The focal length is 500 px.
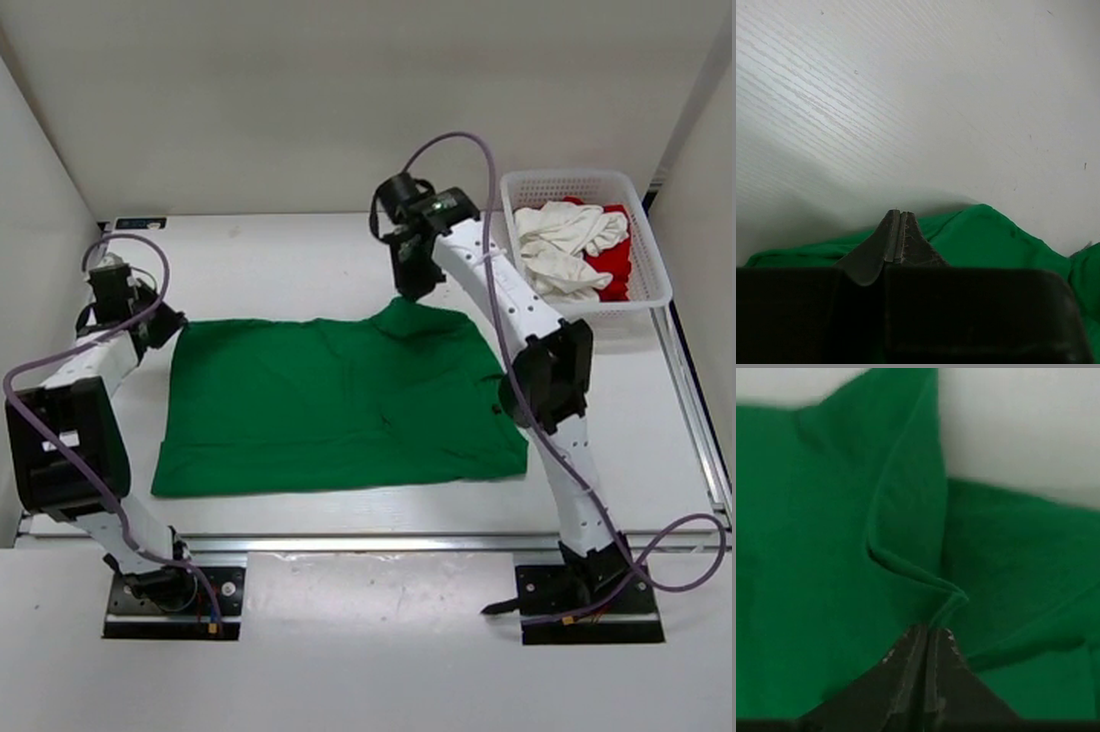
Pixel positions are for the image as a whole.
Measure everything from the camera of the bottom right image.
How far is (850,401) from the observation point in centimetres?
24.7

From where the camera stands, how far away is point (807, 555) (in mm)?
268

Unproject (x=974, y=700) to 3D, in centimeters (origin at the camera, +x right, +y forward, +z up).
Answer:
(1.0, 8.8, -2.7)

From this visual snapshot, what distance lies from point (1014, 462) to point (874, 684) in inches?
7.40

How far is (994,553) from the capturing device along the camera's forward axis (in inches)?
10.44

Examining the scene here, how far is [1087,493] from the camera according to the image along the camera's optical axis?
0.869 ft

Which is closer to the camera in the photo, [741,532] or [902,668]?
[902,668]

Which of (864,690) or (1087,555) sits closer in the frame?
(864,690)

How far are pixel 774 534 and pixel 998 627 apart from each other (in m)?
0.13

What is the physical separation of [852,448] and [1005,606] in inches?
4.53

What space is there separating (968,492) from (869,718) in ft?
0.65

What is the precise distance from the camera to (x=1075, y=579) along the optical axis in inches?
10.19

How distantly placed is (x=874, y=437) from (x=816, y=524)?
5.5 centimetres

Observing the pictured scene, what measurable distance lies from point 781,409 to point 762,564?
0.08m

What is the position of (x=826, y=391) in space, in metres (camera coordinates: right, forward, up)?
(-0.045, 0.253, 0.078)

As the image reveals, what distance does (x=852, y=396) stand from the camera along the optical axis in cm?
24.6

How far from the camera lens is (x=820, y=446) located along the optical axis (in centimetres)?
25.6

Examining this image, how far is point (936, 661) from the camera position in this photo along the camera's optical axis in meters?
0.11

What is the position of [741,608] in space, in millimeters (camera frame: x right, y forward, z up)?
(-97, 278, -33)

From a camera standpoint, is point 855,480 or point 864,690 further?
point 855,480

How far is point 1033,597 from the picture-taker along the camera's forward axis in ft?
0.87
